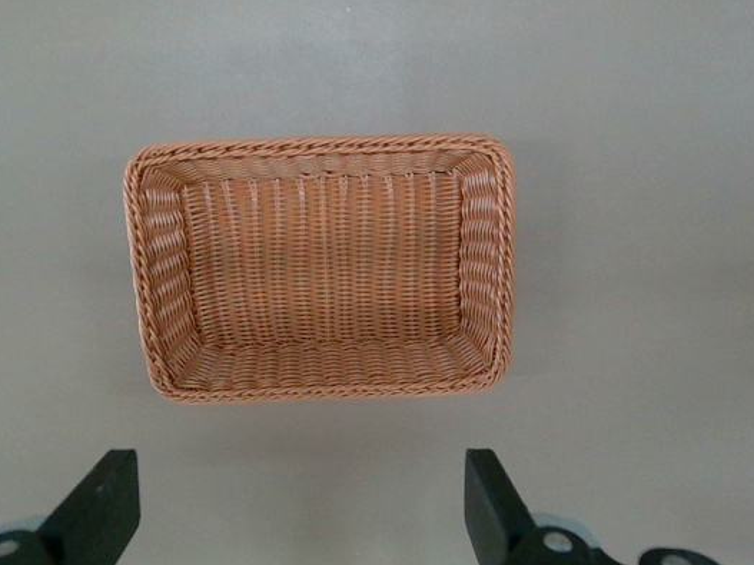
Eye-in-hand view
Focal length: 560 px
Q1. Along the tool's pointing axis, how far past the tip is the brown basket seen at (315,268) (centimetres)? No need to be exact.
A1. ~40 centimeters

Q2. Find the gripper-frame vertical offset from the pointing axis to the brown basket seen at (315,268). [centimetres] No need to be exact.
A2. up: 1 centimeter

